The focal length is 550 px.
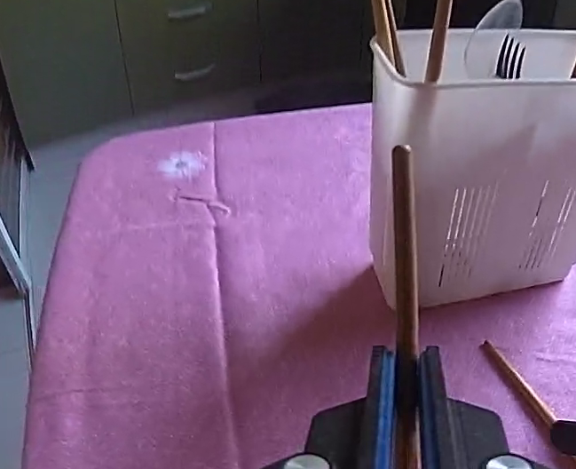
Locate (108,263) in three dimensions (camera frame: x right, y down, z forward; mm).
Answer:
(-131, 20, 381)

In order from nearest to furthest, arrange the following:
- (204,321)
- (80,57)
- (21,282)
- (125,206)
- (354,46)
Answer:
(204,321) → (125,206) → (21,282) → (80,57) → (354,46)

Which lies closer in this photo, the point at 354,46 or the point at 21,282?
the point at 21,282

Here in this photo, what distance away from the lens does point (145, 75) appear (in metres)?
1.742

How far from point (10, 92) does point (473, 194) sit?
1.724 m

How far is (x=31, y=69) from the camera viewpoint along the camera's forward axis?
1565mm

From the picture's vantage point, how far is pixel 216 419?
11.23 inches

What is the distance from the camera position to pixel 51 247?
148.3cm

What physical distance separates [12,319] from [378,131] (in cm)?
130.5

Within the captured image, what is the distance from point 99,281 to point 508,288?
0.277 m

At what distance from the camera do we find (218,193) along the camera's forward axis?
1.415 feet

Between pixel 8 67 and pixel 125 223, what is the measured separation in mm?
1457

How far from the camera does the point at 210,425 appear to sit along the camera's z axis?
28.3cm

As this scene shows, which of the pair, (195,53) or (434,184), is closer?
(434,184)

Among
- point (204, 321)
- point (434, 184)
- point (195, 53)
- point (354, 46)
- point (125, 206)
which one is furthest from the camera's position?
point (354, 46)

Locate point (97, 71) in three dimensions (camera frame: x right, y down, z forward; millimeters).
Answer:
(-644, -520, 1666)

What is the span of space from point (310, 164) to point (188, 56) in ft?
4.795

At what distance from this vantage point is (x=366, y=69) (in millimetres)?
2048

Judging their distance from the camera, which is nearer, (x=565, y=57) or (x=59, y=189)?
(x=565, y=57)

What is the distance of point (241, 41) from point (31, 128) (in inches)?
30.83

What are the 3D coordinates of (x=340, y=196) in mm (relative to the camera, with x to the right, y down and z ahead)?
(40, -29, 419)

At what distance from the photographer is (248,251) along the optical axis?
38.0 cm

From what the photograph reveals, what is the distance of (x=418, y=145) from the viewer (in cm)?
24.3
